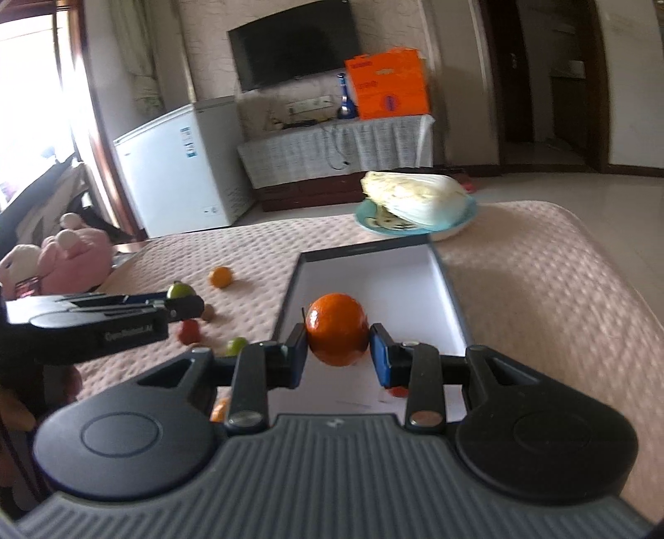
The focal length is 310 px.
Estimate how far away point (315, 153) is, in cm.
178.4
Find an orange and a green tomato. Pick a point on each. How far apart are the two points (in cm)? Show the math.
Orange: pixel (337, 326), depth ≈ 13.5 cm
Green tomato: pixel (178, 289), depth ≈ 22.5 cm
Offset across the image ≈ 12.8 cm
Depth offset = 22.5 - 13.5 = 9.0 cm
Straight-line distance = √(offset across the image² + depth offset²) = √(12.8² + 9.0²) = 15.6 cm
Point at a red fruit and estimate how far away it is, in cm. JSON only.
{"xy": [190, 332], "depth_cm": 33.9}
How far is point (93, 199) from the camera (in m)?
1.84
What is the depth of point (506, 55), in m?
2.28
